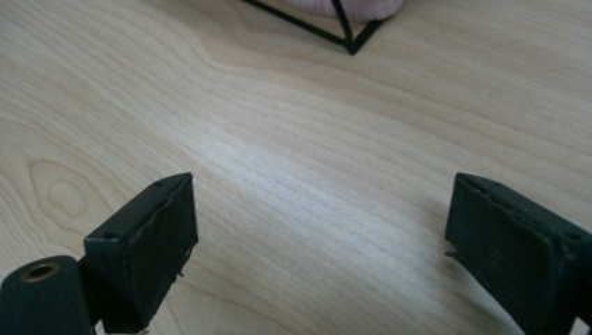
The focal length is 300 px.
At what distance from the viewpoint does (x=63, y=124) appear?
155 mm

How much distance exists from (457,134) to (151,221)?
112mm

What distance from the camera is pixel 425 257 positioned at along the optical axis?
0.103 meters

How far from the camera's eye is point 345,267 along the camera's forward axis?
106 millimetres

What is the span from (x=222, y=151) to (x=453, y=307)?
0.341 feet

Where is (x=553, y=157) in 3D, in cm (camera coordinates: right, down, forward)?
(9.4, -0.4, 11.0)

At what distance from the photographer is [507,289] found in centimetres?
6.9

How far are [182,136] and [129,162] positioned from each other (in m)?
0.027

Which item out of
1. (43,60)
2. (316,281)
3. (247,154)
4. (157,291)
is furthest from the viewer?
(43,60)

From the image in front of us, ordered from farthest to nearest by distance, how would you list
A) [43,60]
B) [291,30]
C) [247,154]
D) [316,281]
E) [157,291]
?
[43,60], [291,30], [247,154], [316,281], [157,291]

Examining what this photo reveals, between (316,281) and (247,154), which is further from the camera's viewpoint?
(247,154)

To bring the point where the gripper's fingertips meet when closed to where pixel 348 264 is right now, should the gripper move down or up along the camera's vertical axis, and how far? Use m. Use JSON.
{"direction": "down", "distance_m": 0.028}

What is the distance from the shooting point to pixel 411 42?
14.1cm

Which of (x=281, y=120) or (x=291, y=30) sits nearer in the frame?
(x=281, y=120)

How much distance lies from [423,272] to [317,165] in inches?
2.14

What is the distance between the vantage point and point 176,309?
0.358ft

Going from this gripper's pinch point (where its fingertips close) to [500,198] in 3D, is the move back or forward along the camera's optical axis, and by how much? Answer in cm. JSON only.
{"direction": "back", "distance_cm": 4.2}

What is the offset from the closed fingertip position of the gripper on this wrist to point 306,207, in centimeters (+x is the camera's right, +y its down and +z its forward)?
(-0.5, 0.9, 0.5)

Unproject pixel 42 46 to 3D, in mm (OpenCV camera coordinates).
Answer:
(-154, -73, 183)

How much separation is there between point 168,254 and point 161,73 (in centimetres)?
11.6

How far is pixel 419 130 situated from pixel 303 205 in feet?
0.183

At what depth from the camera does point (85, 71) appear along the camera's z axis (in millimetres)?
168

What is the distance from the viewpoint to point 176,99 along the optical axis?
0.149m

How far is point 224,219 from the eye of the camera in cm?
12.0

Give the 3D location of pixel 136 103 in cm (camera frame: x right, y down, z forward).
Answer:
(-8.0, -3.2, 15.2)

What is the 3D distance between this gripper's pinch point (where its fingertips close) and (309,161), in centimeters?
1.6

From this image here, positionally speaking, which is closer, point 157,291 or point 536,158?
point 157,291
